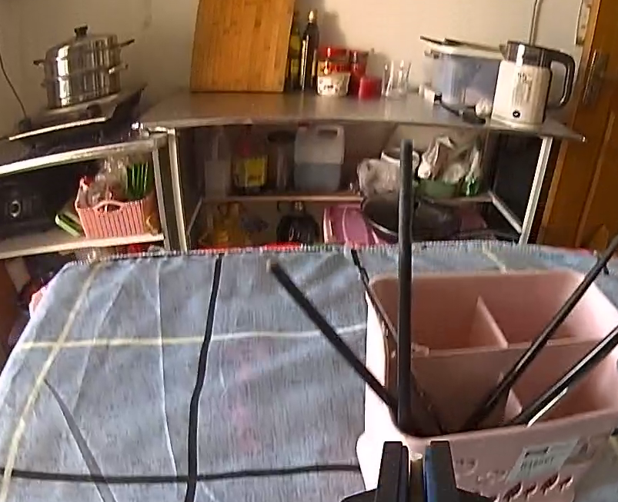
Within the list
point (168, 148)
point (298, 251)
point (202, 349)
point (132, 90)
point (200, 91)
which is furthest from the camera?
point (200, 91)

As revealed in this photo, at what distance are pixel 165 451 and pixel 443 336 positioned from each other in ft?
0.718

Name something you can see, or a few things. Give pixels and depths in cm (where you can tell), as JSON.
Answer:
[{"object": "steamer pot", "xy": [82, 67], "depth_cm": 115.8}, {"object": "cloth-covered table", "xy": [132, 410], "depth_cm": 35.5}, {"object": "cutting board", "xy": [244, 25], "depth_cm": 138.7}, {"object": "pink utensil caddy", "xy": [572, 386]}, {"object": "kettle", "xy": [528, 82], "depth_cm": 110.1}]

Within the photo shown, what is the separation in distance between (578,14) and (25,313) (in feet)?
7.113

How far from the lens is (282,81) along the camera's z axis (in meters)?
1.447

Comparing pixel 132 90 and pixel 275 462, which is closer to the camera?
pixel 275 462

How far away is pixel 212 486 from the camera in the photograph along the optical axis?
0.294 m

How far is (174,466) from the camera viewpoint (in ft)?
1.012

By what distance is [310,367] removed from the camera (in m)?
0.394

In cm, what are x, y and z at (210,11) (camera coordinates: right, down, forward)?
(-35.2, -77.3, 137.4)

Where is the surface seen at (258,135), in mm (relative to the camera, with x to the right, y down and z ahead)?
(-171, -373, 1501)

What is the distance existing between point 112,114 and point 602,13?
4.493 ft

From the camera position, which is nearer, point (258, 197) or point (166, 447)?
point (166, 447)

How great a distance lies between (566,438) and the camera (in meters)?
0.215

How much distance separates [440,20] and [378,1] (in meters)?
0.219

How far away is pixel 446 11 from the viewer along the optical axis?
1419 mm

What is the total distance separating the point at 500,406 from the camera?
24.0 cm

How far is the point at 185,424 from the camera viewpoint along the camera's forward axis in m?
0.342
